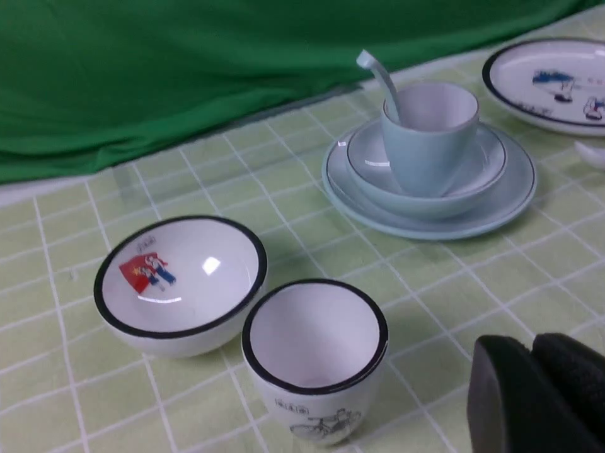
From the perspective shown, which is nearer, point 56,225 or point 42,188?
point 56,225

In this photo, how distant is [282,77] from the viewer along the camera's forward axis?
24.11 inches

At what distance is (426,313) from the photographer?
1.294 feet

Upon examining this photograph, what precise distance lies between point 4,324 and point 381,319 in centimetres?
28.1

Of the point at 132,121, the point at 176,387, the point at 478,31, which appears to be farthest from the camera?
the point at 478,31

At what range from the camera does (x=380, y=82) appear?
1.305ft

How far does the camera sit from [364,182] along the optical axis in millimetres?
436

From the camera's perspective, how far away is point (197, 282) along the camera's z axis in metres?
0.413

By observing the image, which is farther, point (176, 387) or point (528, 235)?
point (528, 235)

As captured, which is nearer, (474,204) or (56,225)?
(474,204)

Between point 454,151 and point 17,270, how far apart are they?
351mm

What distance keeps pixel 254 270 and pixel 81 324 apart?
136 mm

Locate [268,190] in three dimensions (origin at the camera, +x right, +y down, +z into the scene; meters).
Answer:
(-0.031, -0.032, 0.509)

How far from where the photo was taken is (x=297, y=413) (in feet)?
0.912

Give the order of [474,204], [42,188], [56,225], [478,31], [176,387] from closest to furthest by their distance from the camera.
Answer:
[176,387] < [474,204] < [56,225] < [42,188] < [478,31]

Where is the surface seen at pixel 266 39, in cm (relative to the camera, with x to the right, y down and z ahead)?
(-3.7, -19.1, 58.4)

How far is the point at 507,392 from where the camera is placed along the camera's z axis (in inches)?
3.74

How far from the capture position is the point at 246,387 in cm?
35.7

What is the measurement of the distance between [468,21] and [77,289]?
1.712ft

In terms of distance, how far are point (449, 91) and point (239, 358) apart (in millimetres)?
260

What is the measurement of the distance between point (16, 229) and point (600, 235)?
478 mm

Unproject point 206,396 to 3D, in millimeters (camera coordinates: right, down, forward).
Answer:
(-60, 106, 354)

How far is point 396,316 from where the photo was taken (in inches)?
15.50
